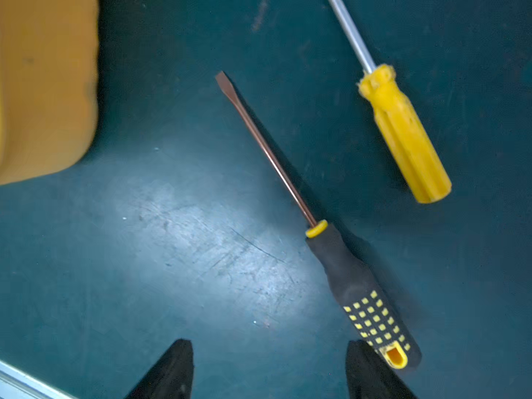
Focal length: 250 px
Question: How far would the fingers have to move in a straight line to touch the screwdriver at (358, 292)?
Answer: about 0.069 m

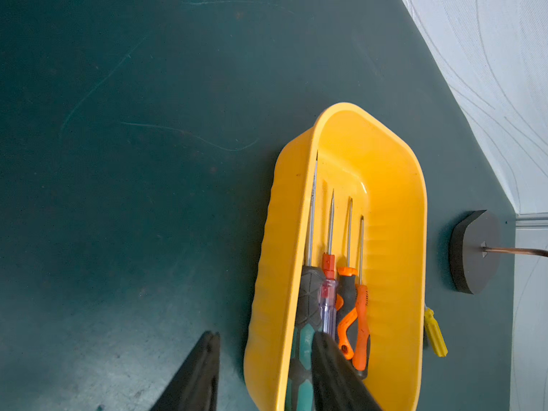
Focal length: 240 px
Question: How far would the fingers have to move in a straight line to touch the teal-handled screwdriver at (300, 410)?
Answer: about 0.102 m

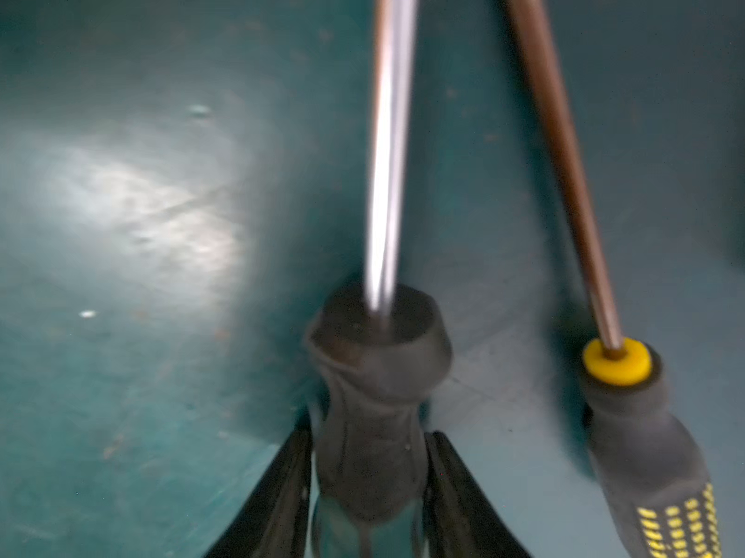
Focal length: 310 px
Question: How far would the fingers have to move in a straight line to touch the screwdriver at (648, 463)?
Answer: about 0.078 m

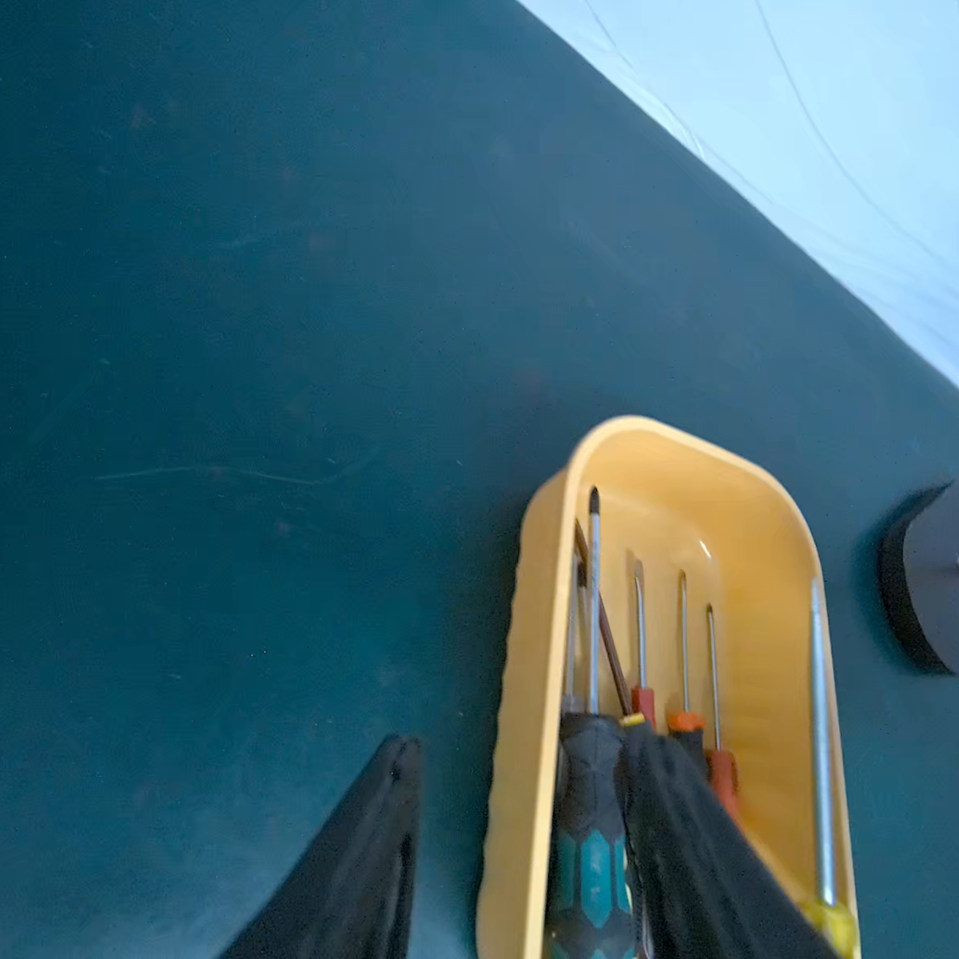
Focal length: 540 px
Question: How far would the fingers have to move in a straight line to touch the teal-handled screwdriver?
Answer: about 0.151 m

